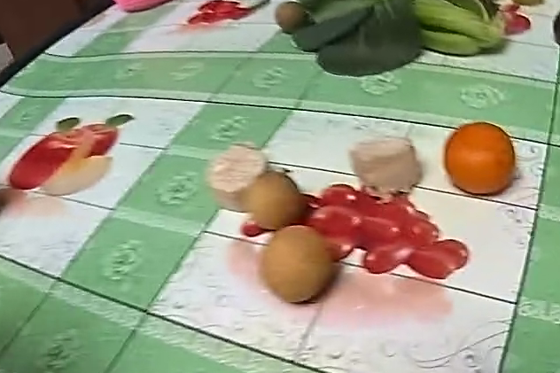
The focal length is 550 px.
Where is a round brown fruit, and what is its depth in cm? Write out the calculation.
Position in the image: (294, 265)
Endpoints: (273, 293), (321, 235)
Size in the image = sqrt((321 - 273)^2 + (293 - 235)^2) = 75 px
True size: about 2.7 cm
Depth = focal length * true size / size in the image = 550 * 2.7 / 75 = 19.8 cm
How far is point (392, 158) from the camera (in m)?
0.217
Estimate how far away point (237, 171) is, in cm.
23.4
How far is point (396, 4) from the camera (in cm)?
28.5
